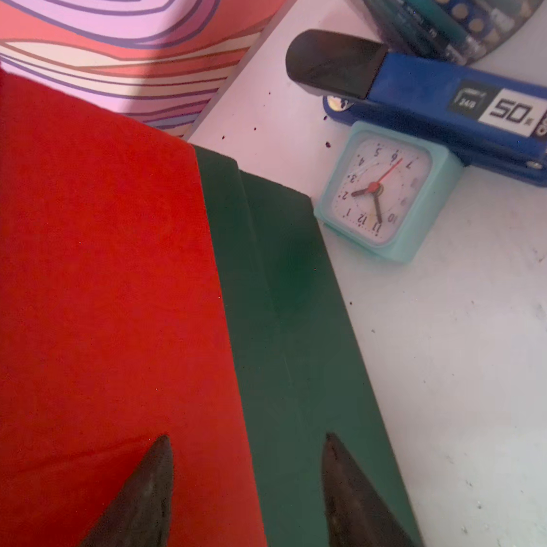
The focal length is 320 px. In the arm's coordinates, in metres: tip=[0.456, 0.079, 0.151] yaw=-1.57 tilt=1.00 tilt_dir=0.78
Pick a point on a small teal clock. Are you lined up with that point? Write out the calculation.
Small teal clock: pixel (397, 173)
Going straight down, the gripper lands at: (426, 396)
Error right in the image ~ 0.006 m, ignoring height (the point only appears left of the landing spot because of the viewpoint)
Error up in the image ~ 0.114 m
Image right, in the arm's axes = (cos(yaw), sin(yaw)) = (cos(-1.57), sin(-1.57)) = (0.001, -1.000)
Image up, in the arm's axes = (-sin(yaw), cos(yaw)) = (1.000, 0.001)
Move = error right * image right + error up * image up = 0.006 * (0.001, -1.000) + 0.114 * (1.000, 0.001) = (0.114, -0.006) m
Goal = tip + move = (0.456, 0.079) + (0.114, -0.006) = (0.570, 0.073) m
Distance to move = sqrt(0.114**2 + (-0.006)**2) = 0.114 m
Lined up (within 0.02 m)? 0.114 >= 0.02, so no
